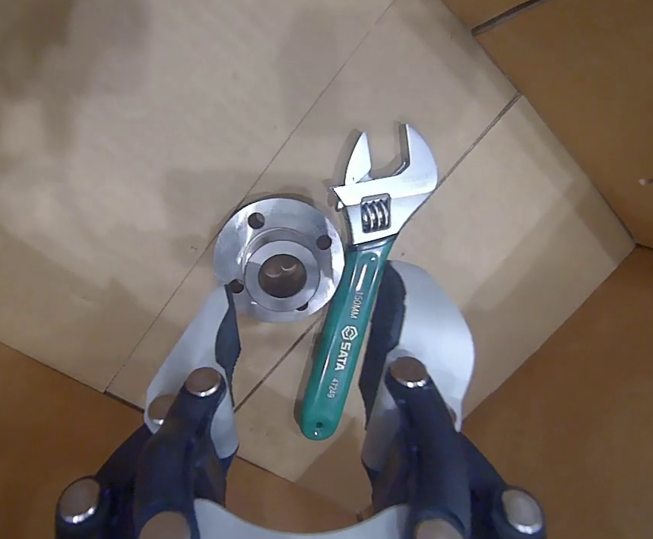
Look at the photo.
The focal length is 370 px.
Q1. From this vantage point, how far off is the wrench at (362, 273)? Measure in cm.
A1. Around 16.3 cm.

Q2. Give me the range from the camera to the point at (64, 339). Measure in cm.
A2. About 15.4 cm.

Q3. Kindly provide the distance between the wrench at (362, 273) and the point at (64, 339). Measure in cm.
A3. Roughly 13.7 cm.

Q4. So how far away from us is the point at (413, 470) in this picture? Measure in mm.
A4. I'd say 67 mm.

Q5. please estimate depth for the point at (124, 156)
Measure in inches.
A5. 5.3 in, roughly.

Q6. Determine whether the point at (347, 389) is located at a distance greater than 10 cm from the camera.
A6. Yes

